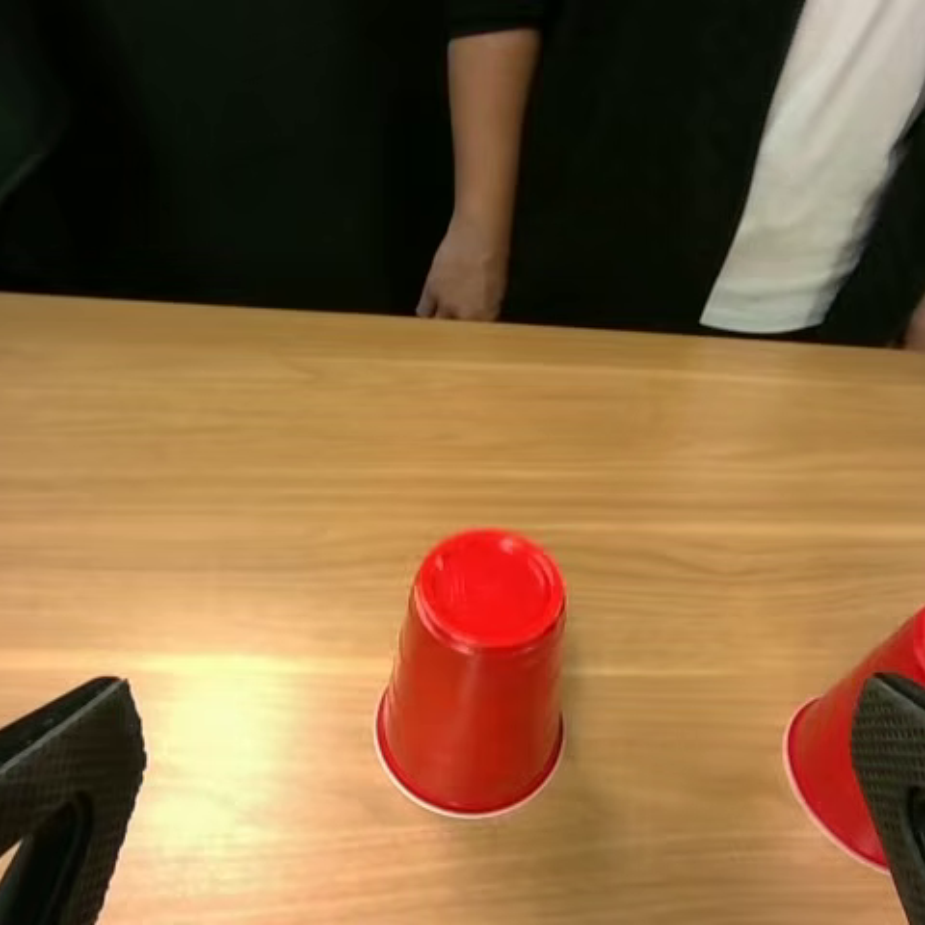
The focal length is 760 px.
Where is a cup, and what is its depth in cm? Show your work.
Pixel: (471, 721)
Edges: (394, 672), (558, 674)
Size in pixels = sqrt((558 - 394)^2 + (674 - 672)^2) = 164 px
True size: about 7.2 cm
Distance = focal length * true size / size in pixels = 760 * 7.2 / 164 = 33.4 cm
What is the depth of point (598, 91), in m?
0.61
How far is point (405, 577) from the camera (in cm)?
45.3
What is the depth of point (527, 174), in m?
0.68
